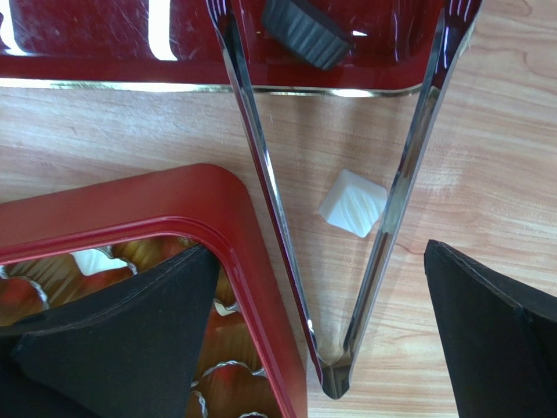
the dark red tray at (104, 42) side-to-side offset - left: 8.9 cm
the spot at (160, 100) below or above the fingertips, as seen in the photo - above
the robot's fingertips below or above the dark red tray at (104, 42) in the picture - below
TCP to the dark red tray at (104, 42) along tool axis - 6.6 cm
